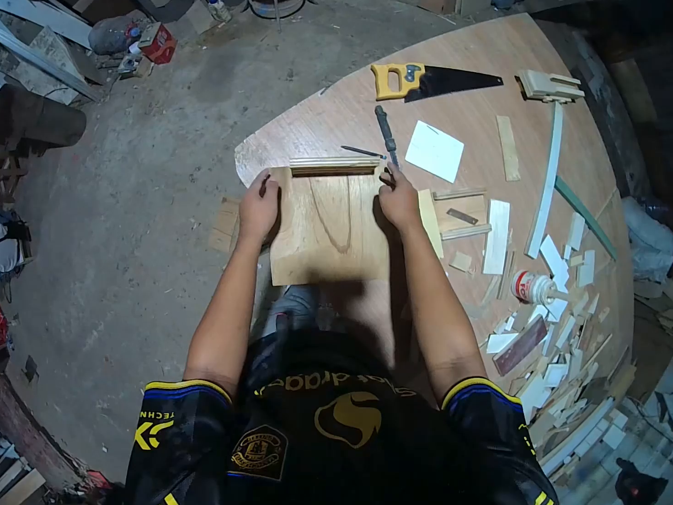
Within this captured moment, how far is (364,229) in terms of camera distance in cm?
62.7

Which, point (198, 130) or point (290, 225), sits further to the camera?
point (198, 130)

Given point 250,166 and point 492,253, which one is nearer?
point 250,166

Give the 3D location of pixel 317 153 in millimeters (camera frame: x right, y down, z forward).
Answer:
(-41, -220, 600)

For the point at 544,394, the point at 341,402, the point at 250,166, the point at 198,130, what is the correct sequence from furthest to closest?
the point at 198,130 > the point at 544,394 > the point at 250,166 > the point at 341,402

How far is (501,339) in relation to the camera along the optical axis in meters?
0.716

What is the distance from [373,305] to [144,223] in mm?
1356

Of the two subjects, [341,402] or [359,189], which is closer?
[341,402]

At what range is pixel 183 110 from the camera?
1241mm

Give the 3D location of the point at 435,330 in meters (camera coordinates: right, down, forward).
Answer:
(0.143, 0.111, 0.376)

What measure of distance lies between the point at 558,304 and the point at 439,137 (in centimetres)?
68.5

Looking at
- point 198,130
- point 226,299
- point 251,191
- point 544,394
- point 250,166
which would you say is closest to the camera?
point 226,299

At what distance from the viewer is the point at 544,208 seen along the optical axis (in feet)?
2.179

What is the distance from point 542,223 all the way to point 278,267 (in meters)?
0.747

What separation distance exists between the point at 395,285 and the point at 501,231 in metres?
0.328

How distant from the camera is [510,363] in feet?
2.371

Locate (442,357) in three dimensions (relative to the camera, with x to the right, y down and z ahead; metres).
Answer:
(0.153, 0.149, 0.361)

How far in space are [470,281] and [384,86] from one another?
0.530m

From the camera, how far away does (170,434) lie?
0.216 meters

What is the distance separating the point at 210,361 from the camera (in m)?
0.324

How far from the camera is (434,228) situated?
625 mm

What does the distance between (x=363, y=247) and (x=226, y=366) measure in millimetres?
396

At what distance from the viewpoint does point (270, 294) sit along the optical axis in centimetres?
139.0
